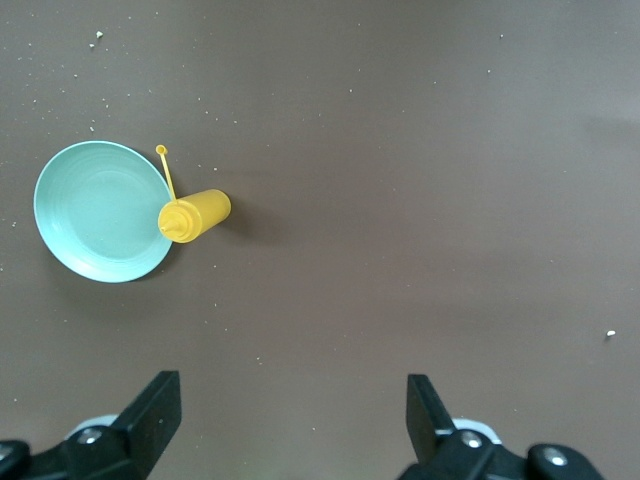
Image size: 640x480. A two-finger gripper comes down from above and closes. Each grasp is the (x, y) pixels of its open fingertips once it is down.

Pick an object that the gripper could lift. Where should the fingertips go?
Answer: [[172, 188], [199, 246]]

